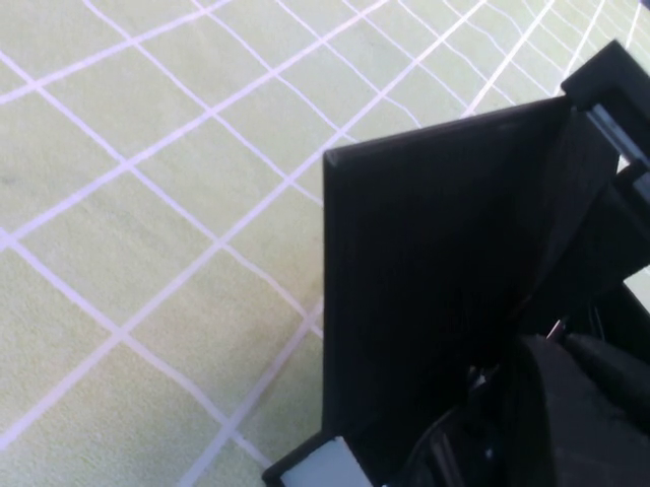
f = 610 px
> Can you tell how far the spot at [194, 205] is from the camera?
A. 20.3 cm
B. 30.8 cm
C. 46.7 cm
A
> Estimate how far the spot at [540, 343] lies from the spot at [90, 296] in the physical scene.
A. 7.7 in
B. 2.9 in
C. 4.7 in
C
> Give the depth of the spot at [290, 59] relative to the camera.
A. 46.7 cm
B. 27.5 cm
B
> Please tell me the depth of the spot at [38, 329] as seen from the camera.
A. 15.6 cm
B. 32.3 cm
A
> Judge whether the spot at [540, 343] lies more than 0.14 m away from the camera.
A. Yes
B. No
B
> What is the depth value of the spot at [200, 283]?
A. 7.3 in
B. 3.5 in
A
